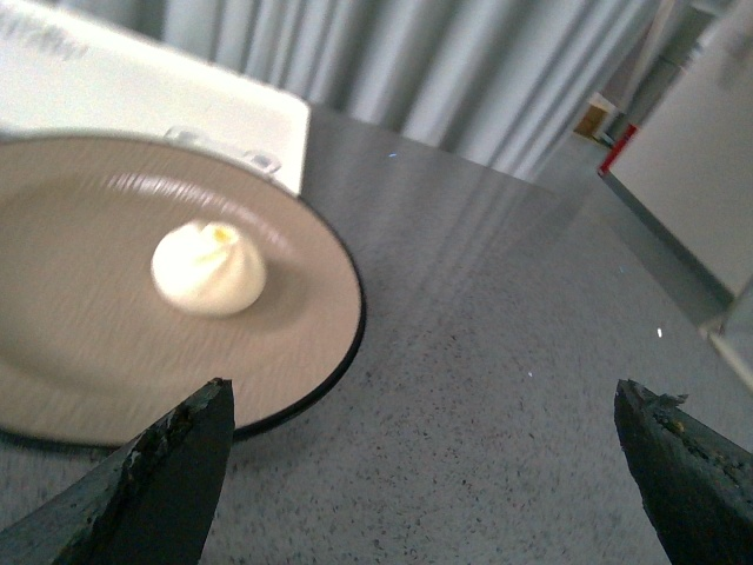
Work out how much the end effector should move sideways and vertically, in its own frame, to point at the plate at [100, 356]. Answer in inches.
Shift 5.2 in to the left and 2.4 in down.

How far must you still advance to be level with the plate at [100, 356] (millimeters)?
I'd say 89 mm.

